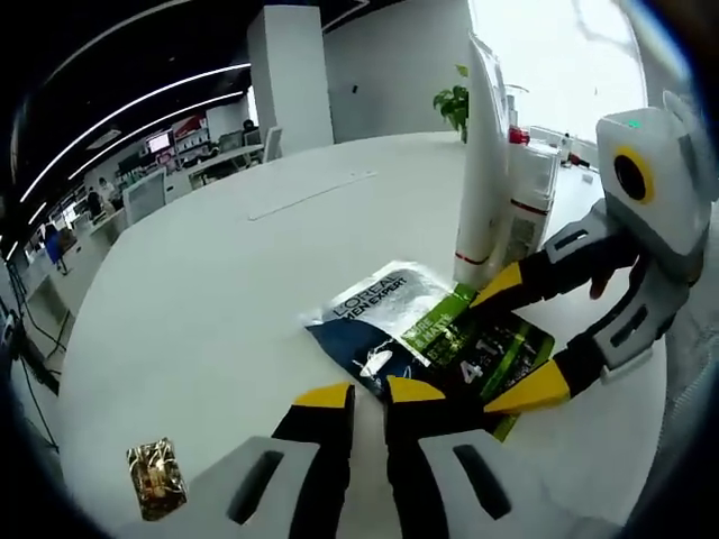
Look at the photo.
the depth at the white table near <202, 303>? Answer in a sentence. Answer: From the look of it, the white table near <202, 303> is 20.2 cm from the camera.
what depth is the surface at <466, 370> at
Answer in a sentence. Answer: Seen from the camera, the surface at <466, 370> lies at a depth of 12.9 cm.
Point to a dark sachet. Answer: <388, 314>
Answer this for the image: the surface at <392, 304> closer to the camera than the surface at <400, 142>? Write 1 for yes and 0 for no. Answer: 1
